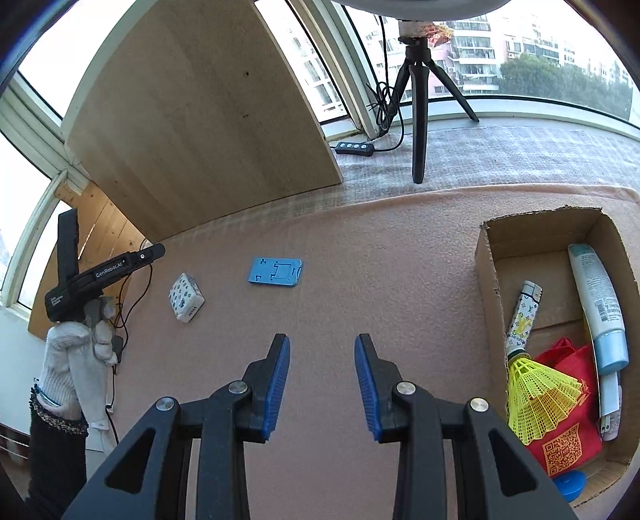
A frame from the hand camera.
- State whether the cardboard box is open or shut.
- The cardboard box is open.
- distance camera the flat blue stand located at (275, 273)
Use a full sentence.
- The depth of the flat blue stand located at (275, 273) is 317 millimeters.
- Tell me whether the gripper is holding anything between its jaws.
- No, nothing is between them.
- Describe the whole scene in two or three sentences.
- A black gripper with blue pads reaches over a pinkish-beige cloth, where a flat blue item and a small white patterned object lie near a cardboard box of assorted things. A gloved hand holds a black device on the left. Behind the cloth are a black tripod, a wooden board and large windows looking out on buildings and trees.
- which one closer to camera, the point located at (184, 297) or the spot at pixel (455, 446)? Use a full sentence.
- Of the point located at (184, 297) and the spot at pixel (455, 446), the one in front from the camera's view is the spot at pixel (455, 446).
